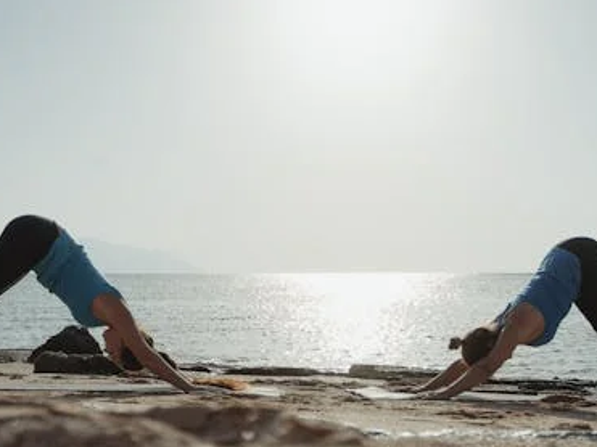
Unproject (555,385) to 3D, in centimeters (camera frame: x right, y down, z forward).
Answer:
(370, 232, 1301)

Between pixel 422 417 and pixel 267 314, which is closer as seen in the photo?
pixel 422 417

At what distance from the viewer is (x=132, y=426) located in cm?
207

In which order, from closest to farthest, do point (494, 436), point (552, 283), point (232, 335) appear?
point (494, 436) → point (552, 283) → point (232, 335)

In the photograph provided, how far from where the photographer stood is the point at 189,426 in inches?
93.2

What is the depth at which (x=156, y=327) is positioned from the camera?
150ft

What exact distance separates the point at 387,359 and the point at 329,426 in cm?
2804

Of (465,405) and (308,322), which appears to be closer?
(465,405)

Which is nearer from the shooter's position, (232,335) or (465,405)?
(465,405)

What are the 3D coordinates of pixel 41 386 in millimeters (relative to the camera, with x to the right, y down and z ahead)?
(-1864, 1186, 6669)

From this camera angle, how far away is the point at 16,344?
98.7ft

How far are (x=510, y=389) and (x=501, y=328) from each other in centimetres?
450

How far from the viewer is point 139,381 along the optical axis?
299 inches

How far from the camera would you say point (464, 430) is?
3.92m

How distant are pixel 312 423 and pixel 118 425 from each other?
1.63ft

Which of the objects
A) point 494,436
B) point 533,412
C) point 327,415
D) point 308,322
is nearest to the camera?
point 494,436

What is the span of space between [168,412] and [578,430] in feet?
7.50

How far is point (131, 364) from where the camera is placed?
6.66m

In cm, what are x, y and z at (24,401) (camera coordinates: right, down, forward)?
(-76, 50, 258)

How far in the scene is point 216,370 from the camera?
14272 millimetres

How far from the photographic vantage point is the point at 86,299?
6154mm

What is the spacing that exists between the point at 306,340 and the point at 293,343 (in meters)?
3.04

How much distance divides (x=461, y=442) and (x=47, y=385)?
4569mm
